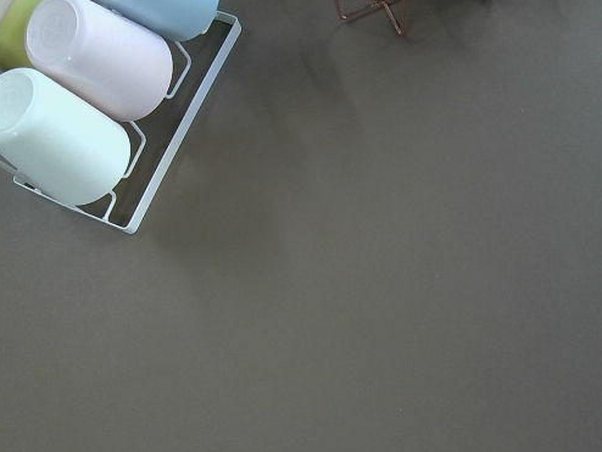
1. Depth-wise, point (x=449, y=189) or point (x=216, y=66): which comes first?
Point (x=449, y=189)
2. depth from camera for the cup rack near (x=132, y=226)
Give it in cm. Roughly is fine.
About 50 cm
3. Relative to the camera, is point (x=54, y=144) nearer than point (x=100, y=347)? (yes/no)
Yes
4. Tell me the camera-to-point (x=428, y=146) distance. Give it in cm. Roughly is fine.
About 48 cm
